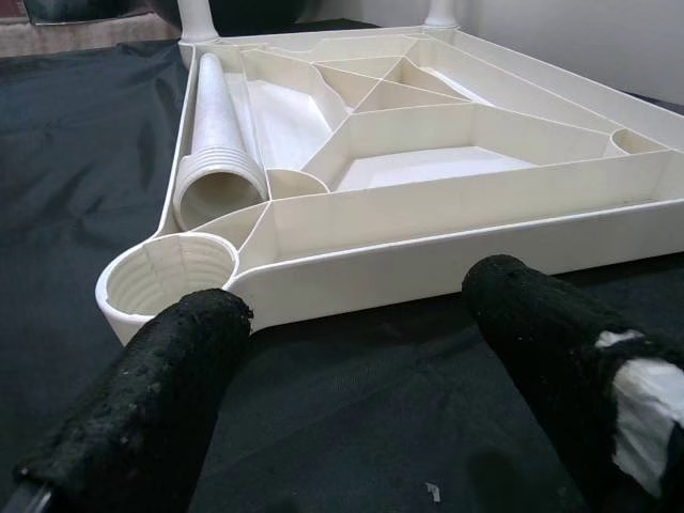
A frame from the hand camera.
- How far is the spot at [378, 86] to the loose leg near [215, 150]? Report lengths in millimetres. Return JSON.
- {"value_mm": 200}
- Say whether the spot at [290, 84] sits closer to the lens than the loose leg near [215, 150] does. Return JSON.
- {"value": false}
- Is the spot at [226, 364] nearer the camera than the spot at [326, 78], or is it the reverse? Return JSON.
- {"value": "spot at [226, 364]"}
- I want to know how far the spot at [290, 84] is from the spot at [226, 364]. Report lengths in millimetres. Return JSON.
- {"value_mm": 431}
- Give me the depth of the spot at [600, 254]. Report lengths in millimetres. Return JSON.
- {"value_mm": 204}
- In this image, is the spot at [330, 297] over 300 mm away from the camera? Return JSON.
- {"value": false}
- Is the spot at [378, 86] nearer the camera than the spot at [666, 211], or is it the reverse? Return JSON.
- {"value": "spot at [666, 211]"}
